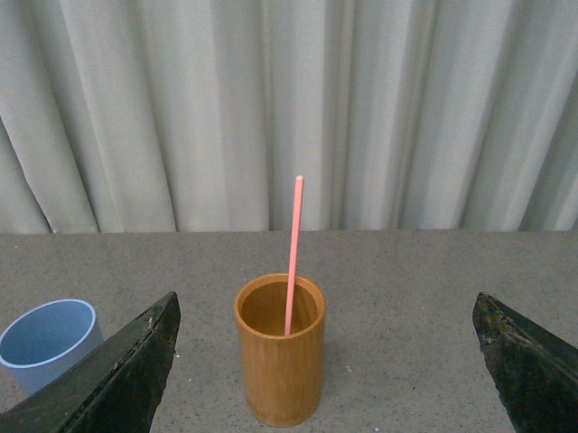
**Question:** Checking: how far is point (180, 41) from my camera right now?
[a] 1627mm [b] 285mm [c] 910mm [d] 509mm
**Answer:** d

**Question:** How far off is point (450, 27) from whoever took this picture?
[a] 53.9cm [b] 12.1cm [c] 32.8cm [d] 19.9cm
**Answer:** a

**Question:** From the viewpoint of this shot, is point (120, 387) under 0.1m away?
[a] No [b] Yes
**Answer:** b

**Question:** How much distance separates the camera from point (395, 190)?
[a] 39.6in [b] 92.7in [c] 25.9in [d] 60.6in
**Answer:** c

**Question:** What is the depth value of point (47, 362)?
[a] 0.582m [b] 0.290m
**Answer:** b

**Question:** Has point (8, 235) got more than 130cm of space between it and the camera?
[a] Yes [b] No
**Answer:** b

